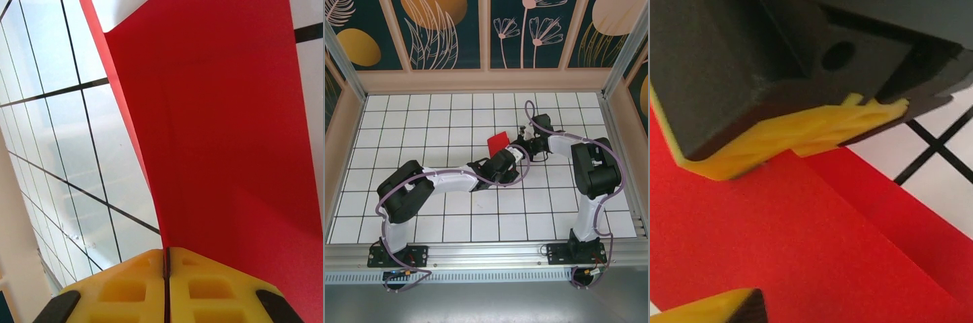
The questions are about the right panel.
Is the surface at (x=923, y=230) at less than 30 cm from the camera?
yes
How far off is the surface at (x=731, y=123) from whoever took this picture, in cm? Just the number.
6.9
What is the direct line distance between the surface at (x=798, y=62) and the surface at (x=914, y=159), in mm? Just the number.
101
